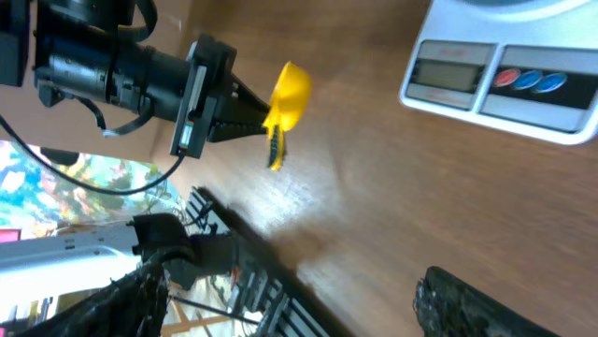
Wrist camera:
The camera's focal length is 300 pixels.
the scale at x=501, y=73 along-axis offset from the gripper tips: 0.181 metres
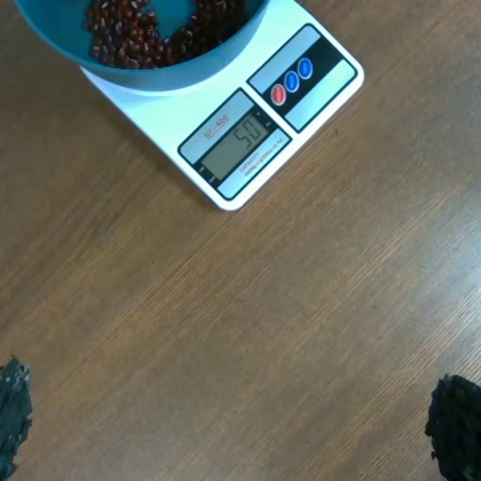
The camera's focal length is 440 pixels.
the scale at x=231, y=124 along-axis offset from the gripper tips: 0.257 metres
